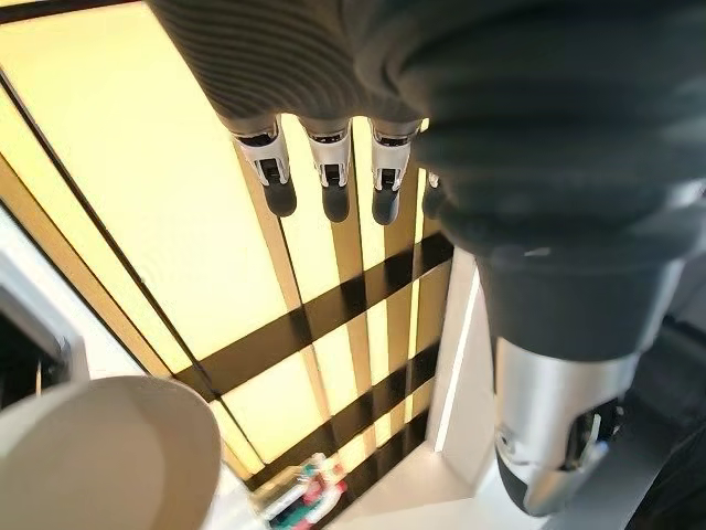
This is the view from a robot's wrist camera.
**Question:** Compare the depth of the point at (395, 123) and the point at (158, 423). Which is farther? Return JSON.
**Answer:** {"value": "point at (158, 423)"}

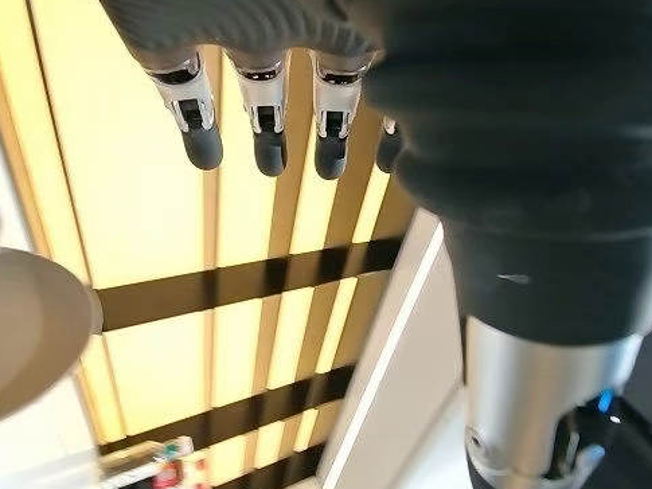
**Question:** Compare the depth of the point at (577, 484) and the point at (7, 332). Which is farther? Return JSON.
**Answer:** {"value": "point at (7, 332)"}

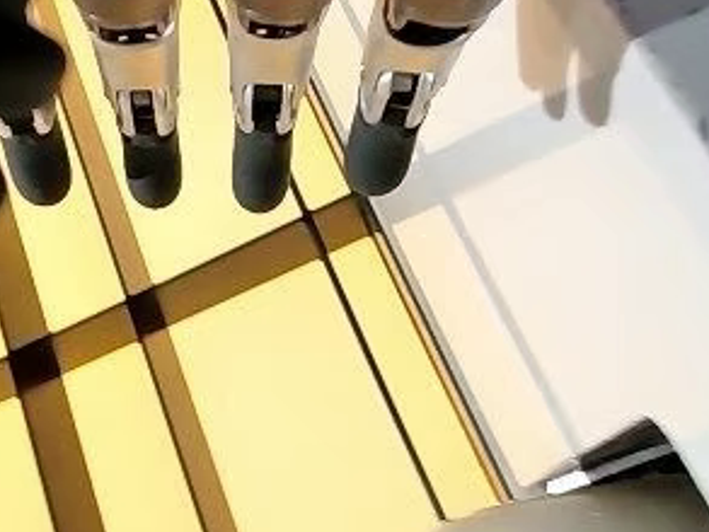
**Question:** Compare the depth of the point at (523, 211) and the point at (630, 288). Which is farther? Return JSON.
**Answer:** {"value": "point at (523, 211)"}

